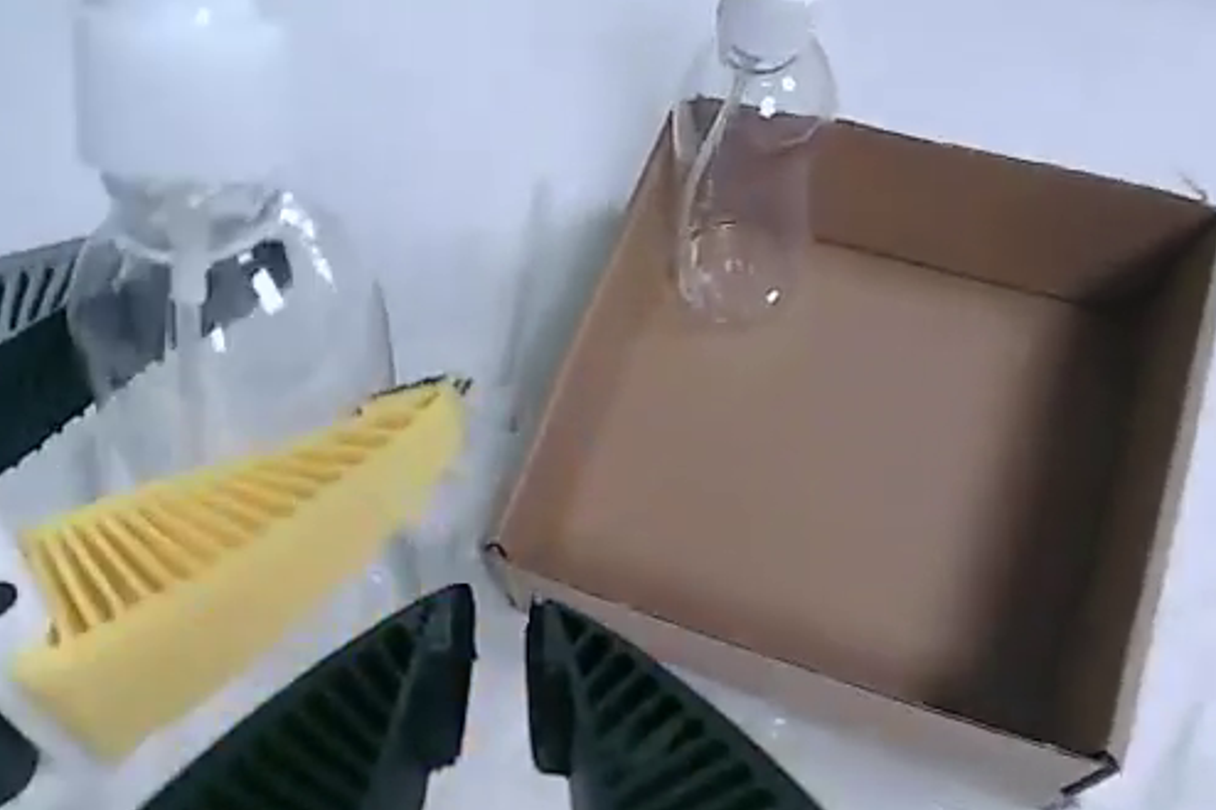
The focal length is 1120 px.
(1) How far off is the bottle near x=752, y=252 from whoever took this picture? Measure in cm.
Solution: 34.1
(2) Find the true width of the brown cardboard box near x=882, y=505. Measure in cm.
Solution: 15.8
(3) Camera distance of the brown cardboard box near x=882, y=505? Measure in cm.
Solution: 33.4
